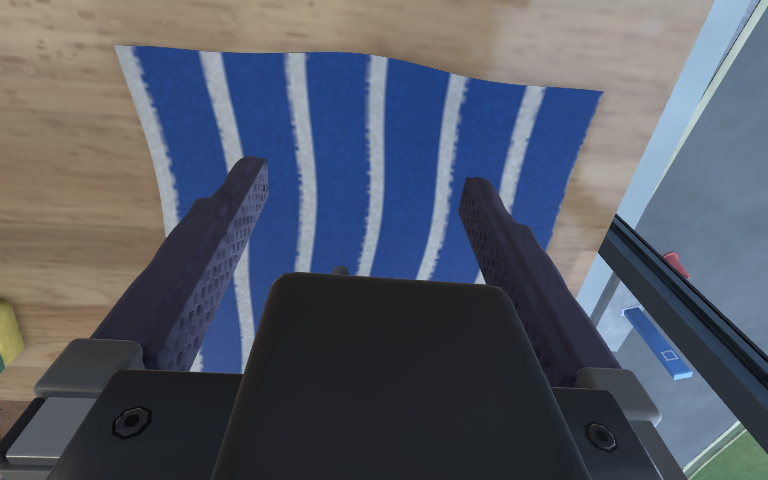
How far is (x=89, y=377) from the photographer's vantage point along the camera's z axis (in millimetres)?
67

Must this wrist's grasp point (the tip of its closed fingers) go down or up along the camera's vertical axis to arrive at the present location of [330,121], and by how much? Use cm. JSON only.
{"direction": "up", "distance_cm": 5.6}

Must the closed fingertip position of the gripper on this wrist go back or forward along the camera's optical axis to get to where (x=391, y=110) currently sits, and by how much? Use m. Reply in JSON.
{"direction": "forward", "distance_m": 0.093}

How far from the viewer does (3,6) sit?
0.222 m

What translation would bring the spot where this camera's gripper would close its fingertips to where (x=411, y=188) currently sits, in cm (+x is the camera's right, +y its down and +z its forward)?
(2.7, -1.5, 12.5)

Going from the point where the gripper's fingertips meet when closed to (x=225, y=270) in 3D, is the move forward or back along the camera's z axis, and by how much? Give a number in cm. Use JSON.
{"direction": "back", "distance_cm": 5.3}

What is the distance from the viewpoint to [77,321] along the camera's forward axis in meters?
0.353

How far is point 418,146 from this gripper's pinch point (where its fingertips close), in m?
0.119

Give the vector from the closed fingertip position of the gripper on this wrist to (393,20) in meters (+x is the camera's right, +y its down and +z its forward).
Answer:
(0.013, -0.106, 0.066)

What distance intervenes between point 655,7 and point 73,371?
1.028 ft

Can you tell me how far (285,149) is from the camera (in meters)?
0.272

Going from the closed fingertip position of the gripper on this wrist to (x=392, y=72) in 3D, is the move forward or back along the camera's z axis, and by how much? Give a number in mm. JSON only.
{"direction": "forward", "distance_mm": 80}

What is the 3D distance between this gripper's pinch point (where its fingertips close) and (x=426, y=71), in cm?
12.0

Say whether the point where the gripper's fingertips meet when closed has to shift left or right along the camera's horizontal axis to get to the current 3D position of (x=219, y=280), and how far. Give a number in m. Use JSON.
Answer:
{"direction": "left", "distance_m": 0.037}

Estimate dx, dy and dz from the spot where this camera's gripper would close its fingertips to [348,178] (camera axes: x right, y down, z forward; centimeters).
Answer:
(-1.8, -2.1, 11.8)

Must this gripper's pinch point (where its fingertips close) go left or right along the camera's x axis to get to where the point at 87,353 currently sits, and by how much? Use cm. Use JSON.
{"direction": "left", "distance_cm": 4.5}

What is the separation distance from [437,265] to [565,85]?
0.160 metres

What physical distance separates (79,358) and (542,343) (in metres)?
0.093

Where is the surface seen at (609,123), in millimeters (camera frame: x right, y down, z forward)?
(154, -80, 271)

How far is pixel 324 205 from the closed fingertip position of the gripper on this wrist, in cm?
13.5
